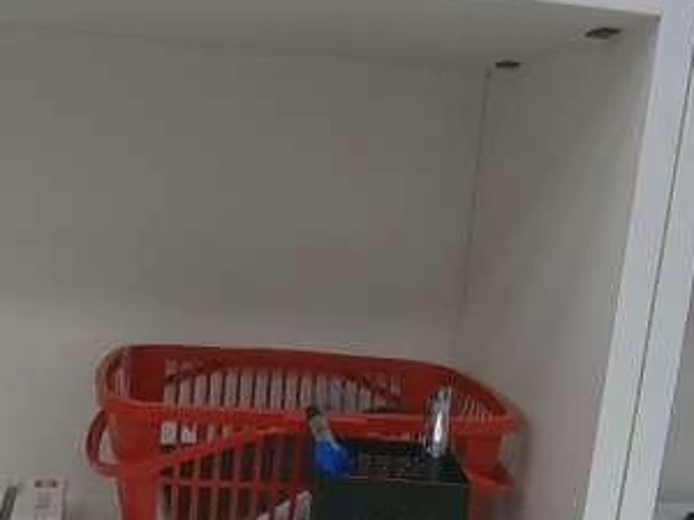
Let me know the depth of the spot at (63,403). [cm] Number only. 63.9
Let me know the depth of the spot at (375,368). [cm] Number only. 66.7
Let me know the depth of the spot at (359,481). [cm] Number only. 40.2
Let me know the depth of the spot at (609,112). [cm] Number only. 48.3
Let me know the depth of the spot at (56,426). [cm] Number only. 64.0
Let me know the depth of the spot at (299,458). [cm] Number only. 49.1
